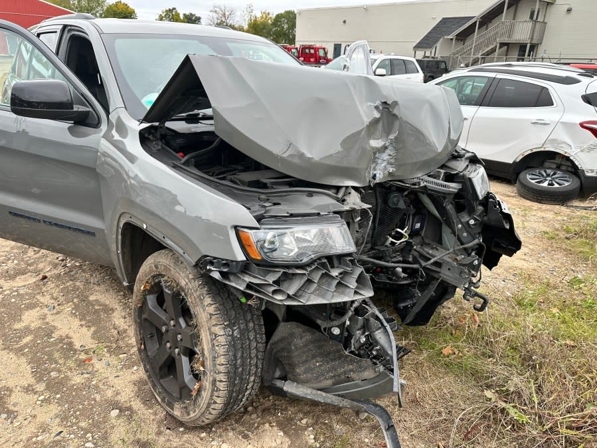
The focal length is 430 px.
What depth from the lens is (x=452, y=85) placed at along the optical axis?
7074mm

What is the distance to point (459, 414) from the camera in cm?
230

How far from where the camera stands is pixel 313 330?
197 centimetres

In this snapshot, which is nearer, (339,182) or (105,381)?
(339,182)

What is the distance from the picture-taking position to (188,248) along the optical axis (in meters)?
1.86

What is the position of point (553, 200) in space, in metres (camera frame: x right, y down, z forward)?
(3.45, -0.32, 5.78)

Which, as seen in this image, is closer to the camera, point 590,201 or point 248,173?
point 248,173

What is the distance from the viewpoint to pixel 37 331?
118 inches

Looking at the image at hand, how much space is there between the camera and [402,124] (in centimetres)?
231

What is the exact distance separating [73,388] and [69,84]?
71.2 inches

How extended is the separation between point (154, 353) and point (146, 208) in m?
0.82

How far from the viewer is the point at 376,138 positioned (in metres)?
2.20

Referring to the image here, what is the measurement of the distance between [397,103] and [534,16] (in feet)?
96.3

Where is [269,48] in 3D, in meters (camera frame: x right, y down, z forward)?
(-0.24, -1.50, 3.67)

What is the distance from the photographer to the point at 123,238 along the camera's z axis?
2.43 m

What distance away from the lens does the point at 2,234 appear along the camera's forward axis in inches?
126

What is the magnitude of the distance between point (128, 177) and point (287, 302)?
1.11 metres

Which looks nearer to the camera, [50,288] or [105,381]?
[105,381]

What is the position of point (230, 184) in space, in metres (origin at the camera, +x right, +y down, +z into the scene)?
(-0.32, -0.19, 2.03)

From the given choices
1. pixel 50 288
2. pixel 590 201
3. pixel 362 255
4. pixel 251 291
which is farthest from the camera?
pixel 590 201

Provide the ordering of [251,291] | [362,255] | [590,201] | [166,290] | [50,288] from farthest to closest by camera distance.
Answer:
1. [590,201]
2. [50,288]
3. [362,255]
4. [166,290]
5. [251,291]

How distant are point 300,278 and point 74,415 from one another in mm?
1580

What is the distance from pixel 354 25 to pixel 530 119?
126 ft
